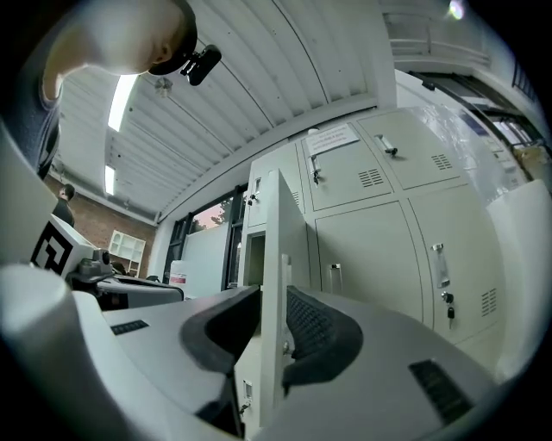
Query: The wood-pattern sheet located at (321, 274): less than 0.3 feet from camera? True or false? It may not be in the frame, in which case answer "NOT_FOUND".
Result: NOT_FOUND
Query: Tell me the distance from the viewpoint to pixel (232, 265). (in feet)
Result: 5.0 feet
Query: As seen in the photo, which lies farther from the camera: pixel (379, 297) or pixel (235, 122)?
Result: pixel (235, 122)
